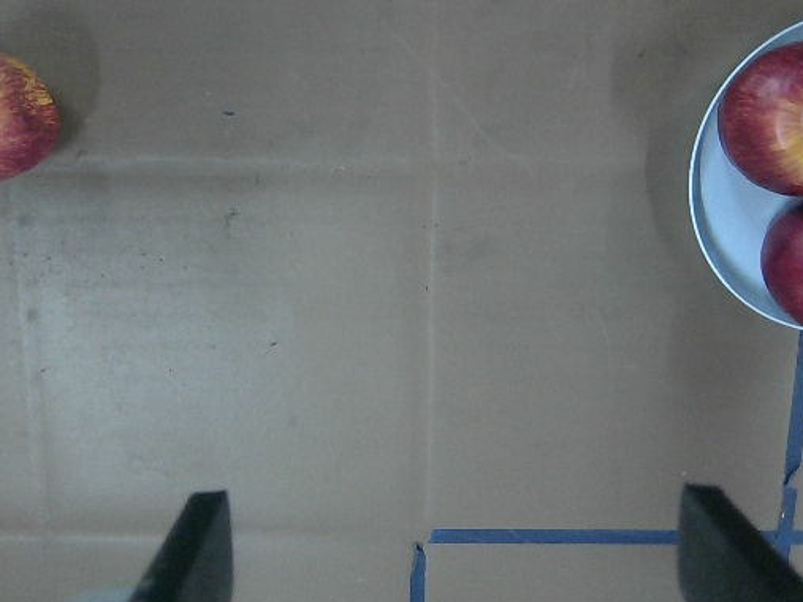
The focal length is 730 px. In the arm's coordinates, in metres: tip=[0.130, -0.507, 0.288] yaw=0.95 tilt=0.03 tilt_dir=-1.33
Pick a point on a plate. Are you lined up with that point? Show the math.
Plate: pixel (732, 209)
Spot straight below the gripper: (426, 284)
Gap right in the picture ≈ 0.179 m
Gap up in the picture ≈ 0.043 m
Picture right, in the arm's axes = (cos(yaw), sin(yaw)) = (cos(0.95), sin(0.95)) = (0.582, 0.813)
Picture up, in the arm's axes = (-sin(yaw), cos(yaw)) = (-0.813, 0.582)
Move = gap right × picture right + gap up × picture up = 0.179 × (0.582, 0.813) + 0.043 × (-0.813, 0.582) = (0.069, 0.171) m
Goal = tip + move = (0.130, -0.507) + (0.069, 0.171) = (0.199, -0.336) m
Distance to move = √(0.069² + 0.171²) = 0.184 m
Lined up (within 0.02 m)? 0.184 ≥ 0.02, so no
